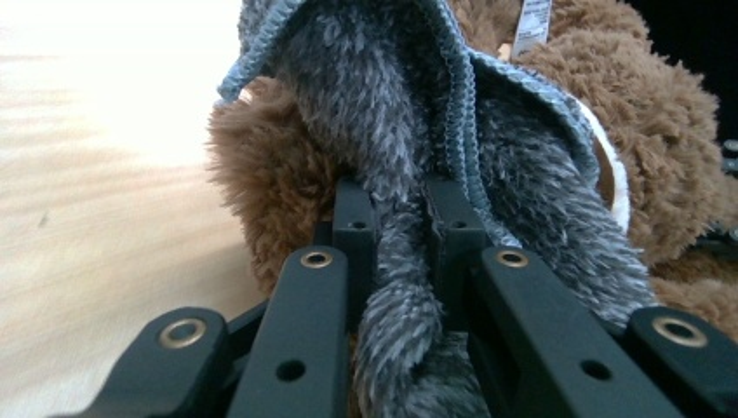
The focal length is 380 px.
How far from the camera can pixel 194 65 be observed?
0.260m

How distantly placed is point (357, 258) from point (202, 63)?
0.790 feet

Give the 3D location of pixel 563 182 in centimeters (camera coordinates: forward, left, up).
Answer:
(9.9, -5.1, 0.7)

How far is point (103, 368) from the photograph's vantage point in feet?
0.419

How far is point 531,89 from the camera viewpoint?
0.104m

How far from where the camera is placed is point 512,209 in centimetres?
10.4

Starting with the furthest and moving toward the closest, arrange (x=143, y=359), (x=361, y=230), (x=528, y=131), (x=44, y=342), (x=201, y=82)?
1. (x=201, y=82)
2. (x=44, y=342)
3. (x=528, y=131)
4. (x=361, y=230)
5. (x=143, y=359)

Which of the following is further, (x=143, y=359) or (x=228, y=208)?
(x=228, y=208)

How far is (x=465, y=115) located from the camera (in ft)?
0.328

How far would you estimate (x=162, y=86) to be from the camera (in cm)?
23.5

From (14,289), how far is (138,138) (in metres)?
0.093

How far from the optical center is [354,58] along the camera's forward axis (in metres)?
0.098

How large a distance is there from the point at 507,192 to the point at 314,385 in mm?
78

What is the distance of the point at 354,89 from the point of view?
9.9cm

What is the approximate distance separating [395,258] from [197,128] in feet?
0.579

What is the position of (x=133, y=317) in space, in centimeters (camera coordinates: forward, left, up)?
(14.1, 8.9, -4.1)

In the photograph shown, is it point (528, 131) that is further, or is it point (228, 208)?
point (228, 208)

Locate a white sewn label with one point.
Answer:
[533, 26]
